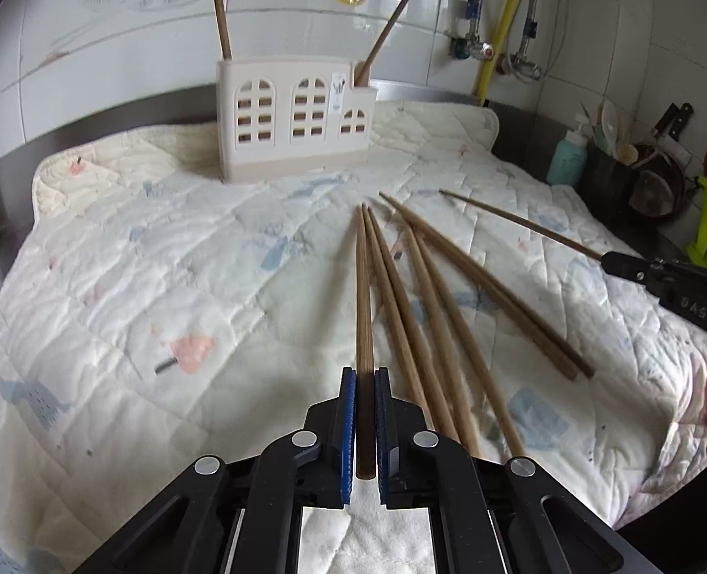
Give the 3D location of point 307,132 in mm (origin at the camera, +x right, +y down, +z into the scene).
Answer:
(-54, -177, 327)

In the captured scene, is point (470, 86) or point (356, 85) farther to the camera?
point (470, 86)

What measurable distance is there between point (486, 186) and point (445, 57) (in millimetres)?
265

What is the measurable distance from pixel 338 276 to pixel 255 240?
0.254 ft

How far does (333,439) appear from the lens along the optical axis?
0.081 metres

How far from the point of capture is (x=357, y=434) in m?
0.107

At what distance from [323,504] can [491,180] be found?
0.466 metres

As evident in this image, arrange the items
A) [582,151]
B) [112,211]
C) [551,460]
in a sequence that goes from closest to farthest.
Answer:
1. [551,460]
2. [112,211]
3. [582,151]

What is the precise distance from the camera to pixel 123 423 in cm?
11.5

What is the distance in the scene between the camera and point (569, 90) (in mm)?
464

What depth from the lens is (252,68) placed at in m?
0.251

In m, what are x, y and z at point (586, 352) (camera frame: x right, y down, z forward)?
(0.165, 0.046, 0.176)

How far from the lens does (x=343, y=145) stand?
1.199 feet

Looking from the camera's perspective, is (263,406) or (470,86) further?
(470,86)

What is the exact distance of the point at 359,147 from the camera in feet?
1.245

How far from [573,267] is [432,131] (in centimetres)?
33.9

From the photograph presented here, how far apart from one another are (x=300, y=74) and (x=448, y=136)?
315 mm

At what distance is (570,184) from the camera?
47.5 cm

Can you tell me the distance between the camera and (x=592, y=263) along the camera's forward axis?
0.891 feet

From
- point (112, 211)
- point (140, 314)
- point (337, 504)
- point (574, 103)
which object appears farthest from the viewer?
point (574, 103)

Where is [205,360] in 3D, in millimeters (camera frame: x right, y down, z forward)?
(-79, 39, 152)

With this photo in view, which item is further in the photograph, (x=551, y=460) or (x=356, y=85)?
(x=356, y=85)

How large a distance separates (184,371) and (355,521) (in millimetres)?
111
